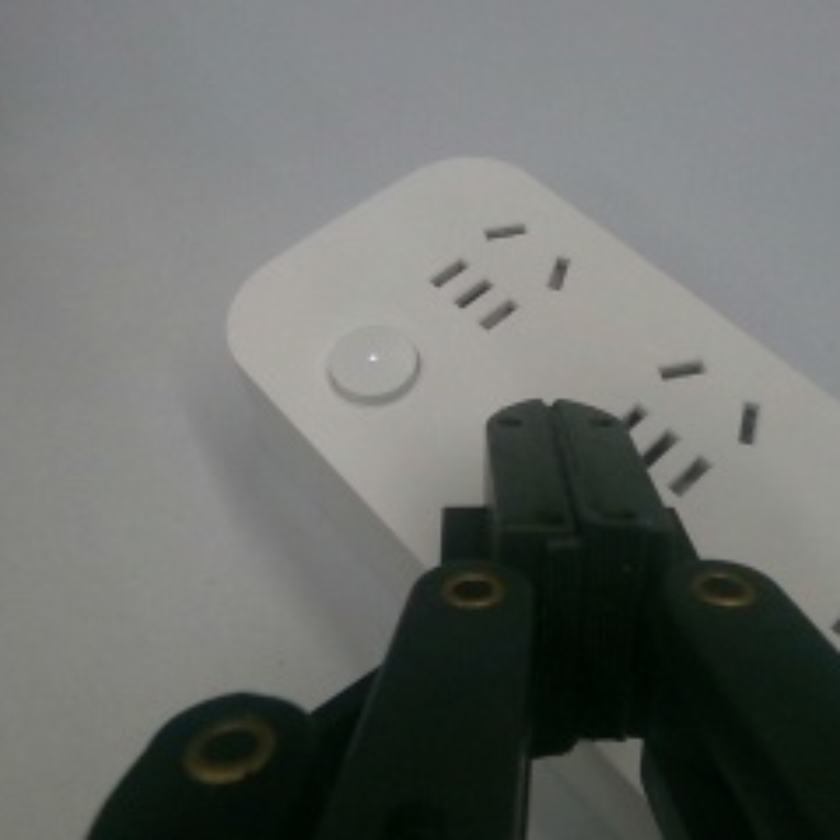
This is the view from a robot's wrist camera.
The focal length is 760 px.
(1) Any idea how wide the round button at (369, 369) is in millimetres?
Solution: 15 millimeters.
(2) What's the distance to the power strip at (705, 460) from the camera position in millimetres?
Solution: 117 millimeters.
